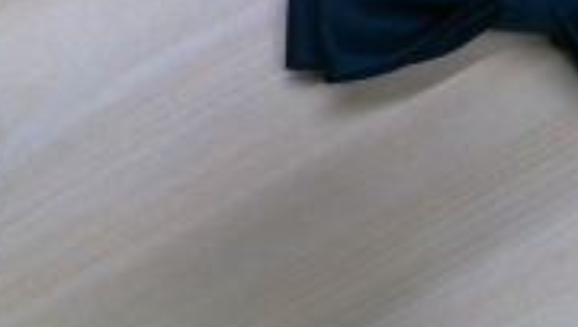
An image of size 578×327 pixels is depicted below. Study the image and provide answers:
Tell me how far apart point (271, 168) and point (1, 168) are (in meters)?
0.073

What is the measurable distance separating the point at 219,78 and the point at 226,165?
24 millimetres

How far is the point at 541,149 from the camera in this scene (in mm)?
180

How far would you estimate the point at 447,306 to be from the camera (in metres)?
0.177

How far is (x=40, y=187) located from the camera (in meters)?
0.186

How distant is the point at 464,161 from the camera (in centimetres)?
18.0

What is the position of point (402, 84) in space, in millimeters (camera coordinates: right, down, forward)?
(30, -21, 184)

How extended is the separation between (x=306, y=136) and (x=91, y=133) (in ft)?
0.190

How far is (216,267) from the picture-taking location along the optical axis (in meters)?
0.181

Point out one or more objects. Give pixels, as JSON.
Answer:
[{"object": "bow tie", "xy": [528, 1]}]

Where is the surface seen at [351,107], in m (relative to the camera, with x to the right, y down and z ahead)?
(0.016, -0.015, 0.184)

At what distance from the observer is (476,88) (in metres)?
0.183

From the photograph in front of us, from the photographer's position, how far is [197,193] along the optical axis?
18.3 centimetres

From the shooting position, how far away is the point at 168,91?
0.187m

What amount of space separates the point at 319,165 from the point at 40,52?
3.27 inches
